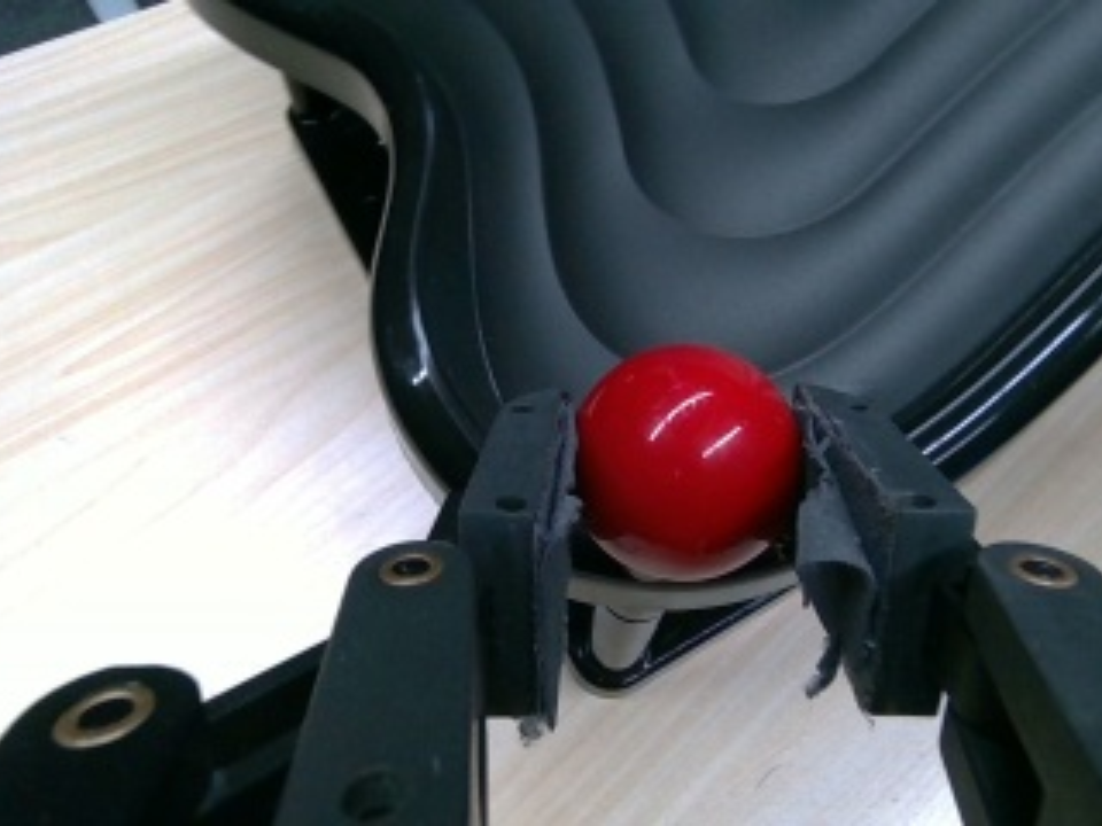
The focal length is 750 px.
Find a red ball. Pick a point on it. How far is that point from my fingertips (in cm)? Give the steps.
Where the fingertips would meet: at (682, 463), depth ≈ 11.4 cm
Red ball: at (687, 456), depth ≈ 9.1 cm
Ahead = object depth − fingertip depth = 9.1 − 11.4 = -2.3 cm
Right of the fingertips ≈ -0.1 cm
Down from the fingertips ≈ -0.2 cm
Total distance = √(ahead² + right² + down²) = √((-2.3)² + (-0.1)² + (-0.2)²) = 2.3 cm
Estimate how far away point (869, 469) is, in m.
0.082
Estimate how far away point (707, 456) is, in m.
0.091
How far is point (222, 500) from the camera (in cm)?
23.8
